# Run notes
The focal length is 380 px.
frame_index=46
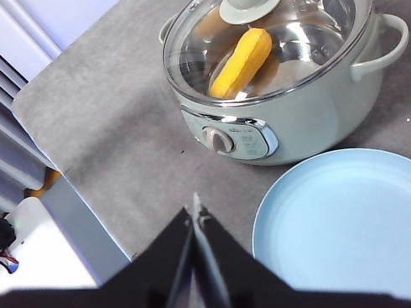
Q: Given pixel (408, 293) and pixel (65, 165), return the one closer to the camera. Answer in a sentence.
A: Pixel (408, 293) is closest.
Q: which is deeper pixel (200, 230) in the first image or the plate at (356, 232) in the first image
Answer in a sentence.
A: The plate at (356, 232) in the first image is deeper.
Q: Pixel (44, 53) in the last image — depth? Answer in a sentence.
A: Its depth is about 146.0 cm.
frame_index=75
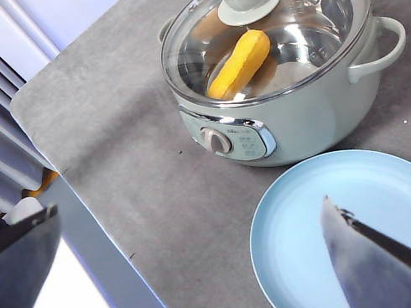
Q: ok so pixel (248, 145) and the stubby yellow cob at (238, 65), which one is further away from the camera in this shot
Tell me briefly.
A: Probably the stubby yellow cob at (238, 65).
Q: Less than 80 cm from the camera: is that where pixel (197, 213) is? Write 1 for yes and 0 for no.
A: 1
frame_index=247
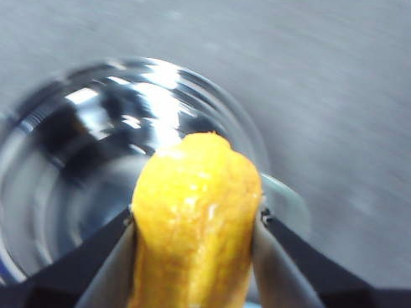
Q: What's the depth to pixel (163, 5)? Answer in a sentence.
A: It's 55.9 cm away.
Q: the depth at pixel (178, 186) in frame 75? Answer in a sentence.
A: Its depth is about 51.7 cm.
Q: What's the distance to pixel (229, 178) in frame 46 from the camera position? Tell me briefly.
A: Close to 49.4 cm.
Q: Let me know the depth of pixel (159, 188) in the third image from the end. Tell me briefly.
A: Approximately 52.7 cm.
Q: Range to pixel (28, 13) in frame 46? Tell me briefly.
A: 135.4 cm, roughly.
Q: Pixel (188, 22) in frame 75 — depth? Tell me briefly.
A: Approximately 49.0 cm.
